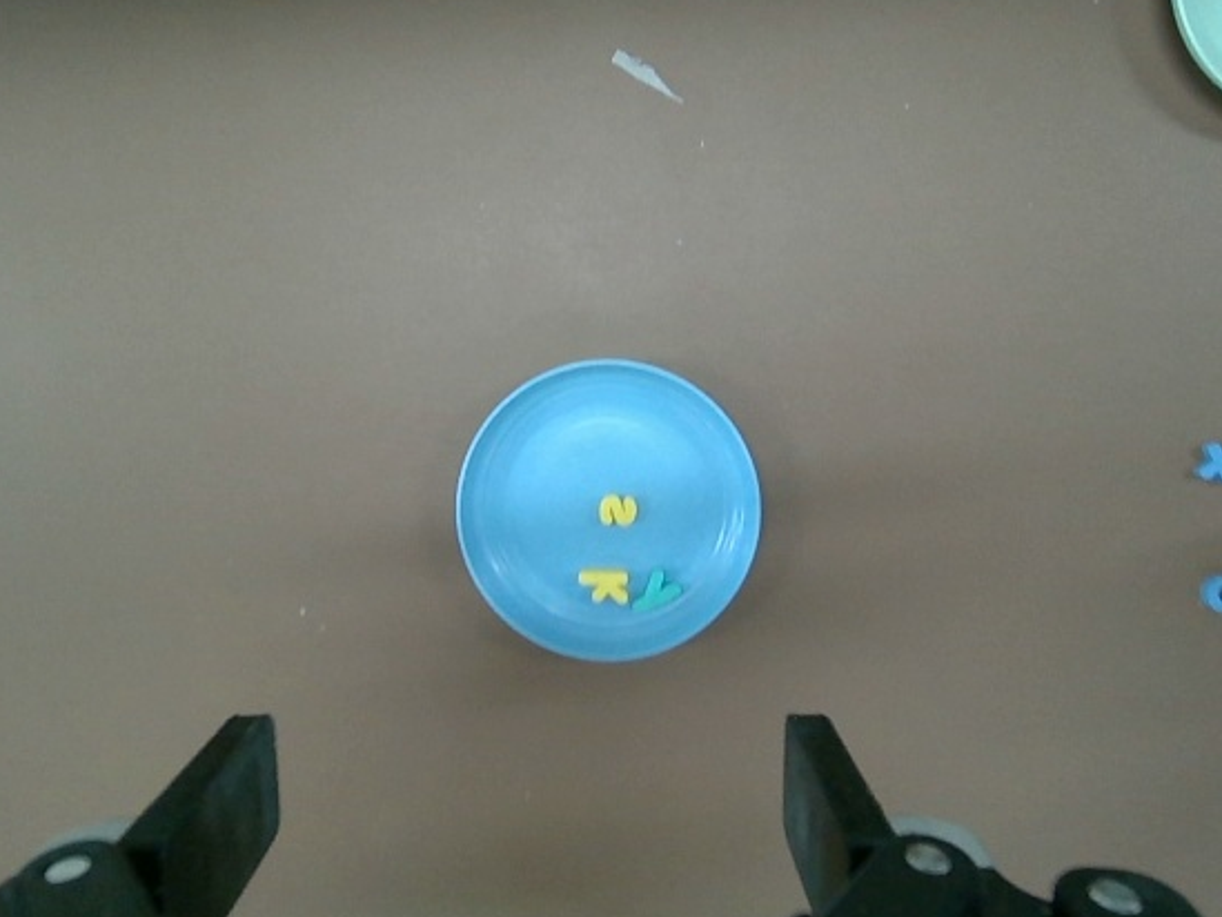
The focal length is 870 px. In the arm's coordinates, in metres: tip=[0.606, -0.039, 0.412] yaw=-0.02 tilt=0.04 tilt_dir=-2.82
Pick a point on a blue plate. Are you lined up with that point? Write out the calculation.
Blue plate: at (526, 490)
Spot straight below the gripper: (596, 438)
Error right in the image ≈ -0.047 m
Error up in the image ≈ -0.034 m
Image right, in the arm's axes = (cos(yaw), sin(yaw)) = (cos(-0.02), sin(-0.02)) = (1.000, -0.020)
Image up, in the arm's axes = (-sin(yaw), cos(yaw)) = (0.020, 1.000)
Move = error right × image right + error up × image up = -0.047 × (1.000, -0.020) + (-0.034) × (0.020, 1.000) = (-0.048, -0.033) m
New position = tip + move = (0.606, -0.039) + (-0.048, -0.033) = (0.558, -0.072) m
Distance to move = √((-0.048)² + (-0.033)²) = 0.058 m
Lined up (within 0.02 m)? 0.058 ≥ 0.02, so no
